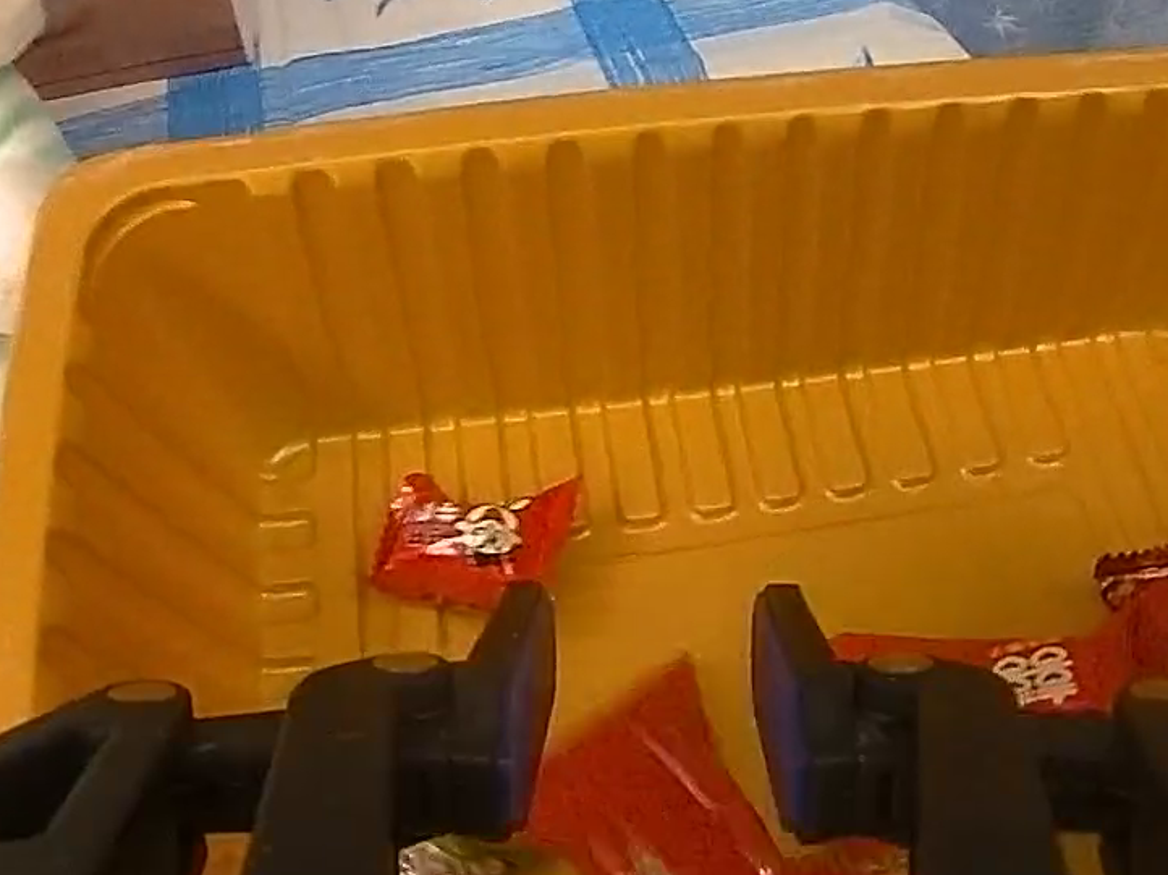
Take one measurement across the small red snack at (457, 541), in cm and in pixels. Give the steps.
Physical span ≈ 3.5 cm
Edge pixels: (380, 538), (561, 546)
Apparent span = sqrt((561 - 380)^2 + (546 - 538)^2) = 181 px
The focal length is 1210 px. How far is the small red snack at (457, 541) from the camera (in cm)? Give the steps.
Distance from the camera = focal length * physical span / apparent span = 1210 * 3.5 / 181 = 23.4 cm
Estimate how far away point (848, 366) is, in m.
0.265
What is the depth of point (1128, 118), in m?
0.234
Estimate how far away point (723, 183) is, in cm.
23.0
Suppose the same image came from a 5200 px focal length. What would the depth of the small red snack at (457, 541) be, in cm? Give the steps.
Distance from the camera = focal length * physical span / apparent span = 5200 * 3.5 / 181 = 100.6 cm
